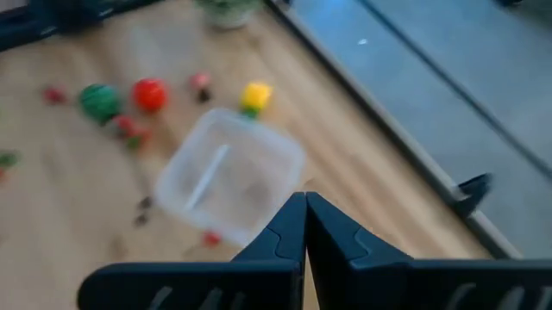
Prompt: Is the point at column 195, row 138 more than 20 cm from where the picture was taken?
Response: Yes.

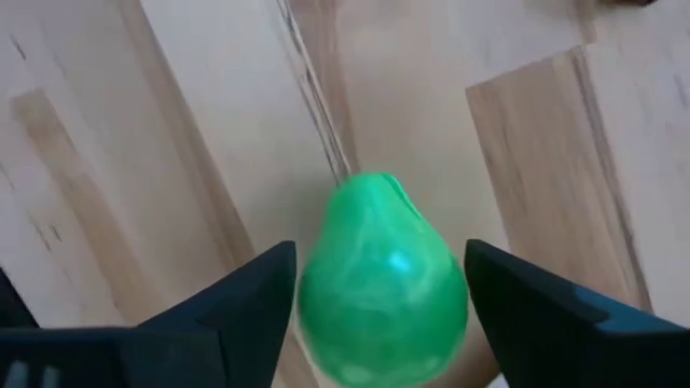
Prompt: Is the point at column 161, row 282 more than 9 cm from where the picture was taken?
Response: Yes.

